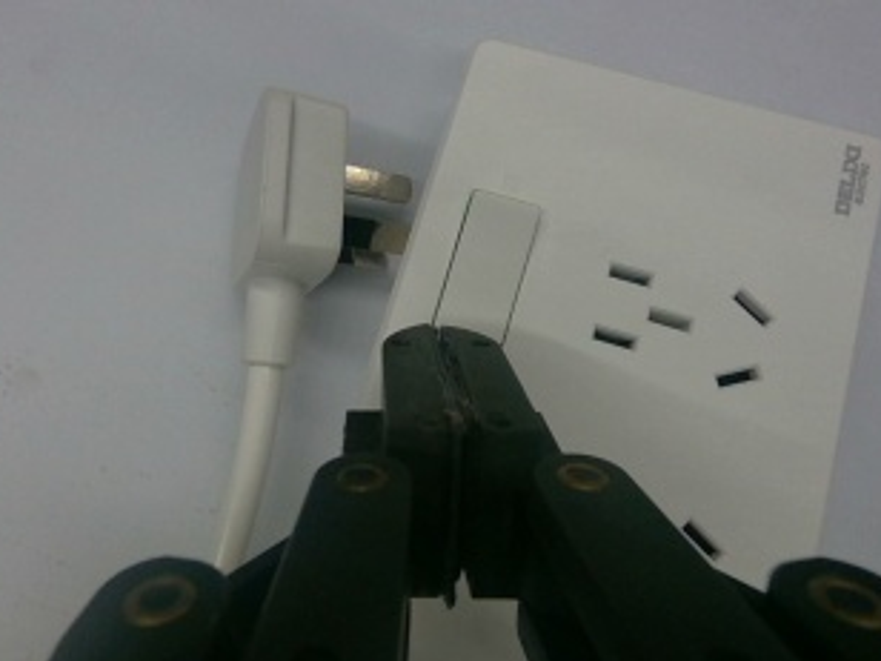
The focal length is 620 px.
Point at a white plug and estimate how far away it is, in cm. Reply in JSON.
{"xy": [298, 175], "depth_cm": 11.4}
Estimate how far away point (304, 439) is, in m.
0.14
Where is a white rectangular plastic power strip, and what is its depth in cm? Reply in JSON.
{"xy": [647, 221], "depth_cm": 11.8}
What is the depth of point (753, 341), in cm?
11.4
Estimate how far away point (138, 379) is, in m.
0.14
